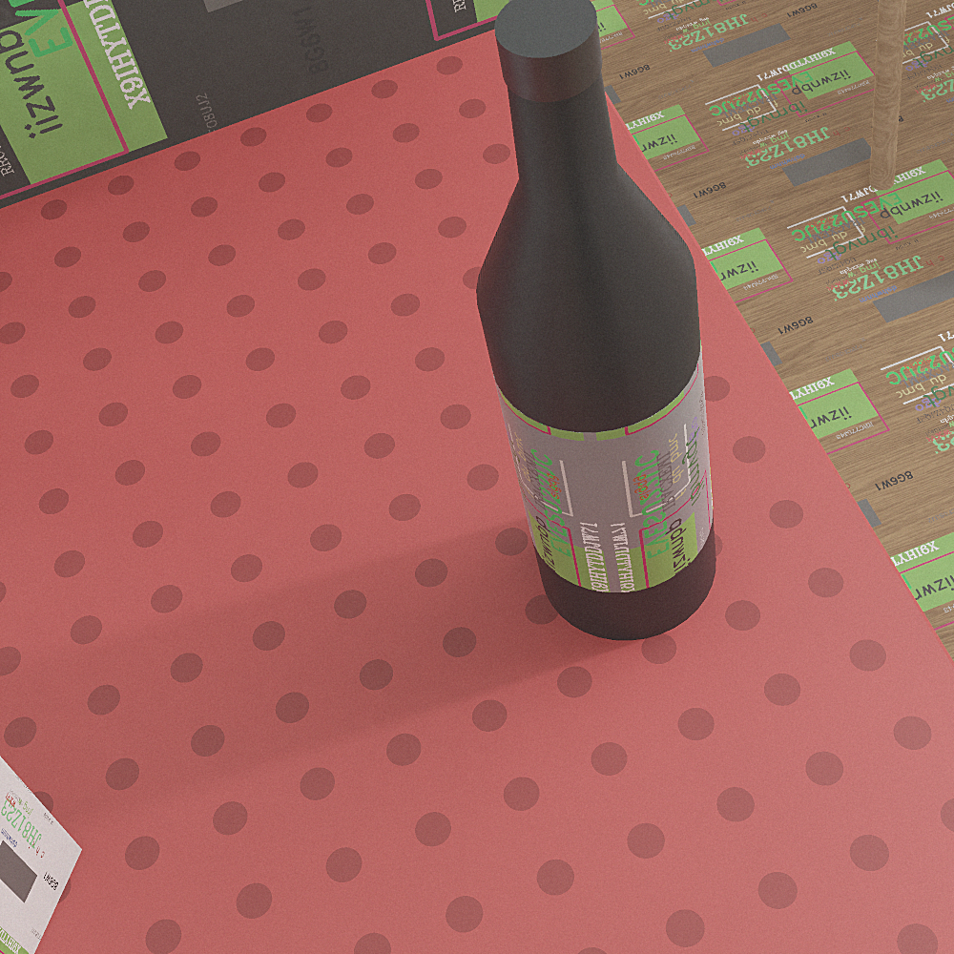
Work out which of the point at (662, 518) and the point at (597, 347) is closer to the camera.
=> Of the point at (662, 518) and the point at (597, 347), the camera is closer to the point at (597, 347).
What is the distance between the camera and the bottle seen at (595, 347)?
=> The bottle seen at (595, 347) lies at roughly 22.2 in from the camera.
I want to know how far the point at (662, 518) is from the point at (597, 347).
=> The Euclidean distance from the point at (662, 518) to the point at (597, 347) measures 4.3 in.
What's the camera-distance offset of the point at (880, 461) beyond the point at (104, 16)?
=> Behind the point at (104, 16), at a greater camera distance, sits the point at (880, 461), by 28.5 in.
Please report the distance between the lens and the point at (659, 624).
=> The camera is separated from the point at (659, 624) by 28.0 in.
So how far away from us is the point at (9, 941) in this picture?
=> From the lens, the point at (9, 941) is about 25.9 in away.
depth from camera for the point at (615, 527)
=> The picture puts the point at (615, 527) at a depth of 25.5 in.
